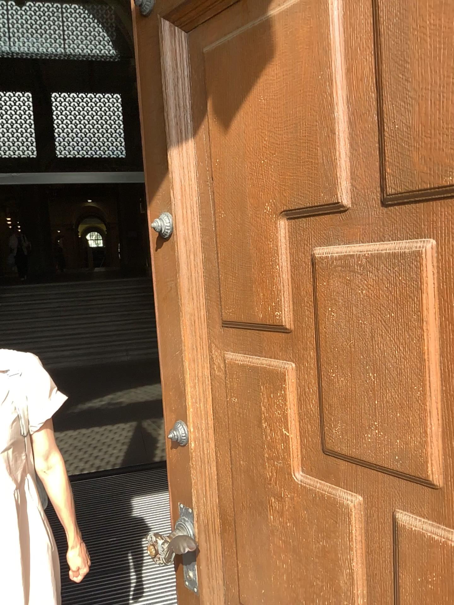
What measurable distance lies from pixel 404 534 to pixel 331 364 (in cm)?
29

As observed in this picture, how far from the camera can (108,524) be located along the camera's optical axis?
3168mm

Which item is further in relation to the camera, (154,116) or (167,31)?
(154,116)

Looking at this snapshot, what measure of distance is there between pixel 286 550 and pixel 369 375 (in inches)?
17.3

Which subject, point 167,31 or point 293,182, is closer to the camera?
point 293,182

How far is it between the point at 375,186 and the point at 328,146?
11 centimetres

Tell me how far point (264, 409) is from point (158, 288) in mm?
432

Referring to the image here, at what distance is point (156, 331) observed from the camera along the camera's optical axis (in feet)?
4.21

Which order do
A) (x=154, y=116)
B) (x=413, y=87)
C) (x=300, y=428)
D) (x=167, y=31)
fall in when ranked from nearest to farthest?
(x=413, y=87)
(x=300, y=428)
(x=167, y=31)
(x=154, y=116)

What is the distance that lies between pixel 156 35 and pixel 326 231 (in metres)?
0.66

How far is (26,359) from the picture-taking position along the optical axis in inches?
54.6

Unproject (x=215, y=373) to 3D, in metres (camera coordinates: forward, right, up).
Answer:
(1.15, -0.02, -0.18)

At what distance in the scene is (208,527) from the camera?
1231 millimetres

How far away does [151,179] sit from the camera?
4.14ft

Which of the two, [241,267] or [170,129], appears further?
[170,129]

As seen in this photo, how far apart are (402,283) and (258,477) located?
0.54m

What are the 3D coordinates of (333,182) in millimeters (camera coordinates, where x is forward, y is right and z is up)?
(846, 180, 191)

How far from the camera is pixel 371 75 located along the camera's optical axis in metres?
0.77

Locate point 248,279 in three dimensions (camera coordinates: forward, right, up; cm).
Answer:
(103, 5, 3)

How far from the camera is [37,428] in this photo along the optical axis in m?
1.41

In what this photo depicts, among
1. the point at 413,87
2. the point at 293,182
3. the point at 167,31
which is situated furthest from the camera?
the point at 167,31

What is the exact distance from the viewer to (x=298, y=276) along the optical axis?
3.08 feet

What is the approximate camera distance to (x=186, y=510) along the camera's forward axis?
125 centimetres
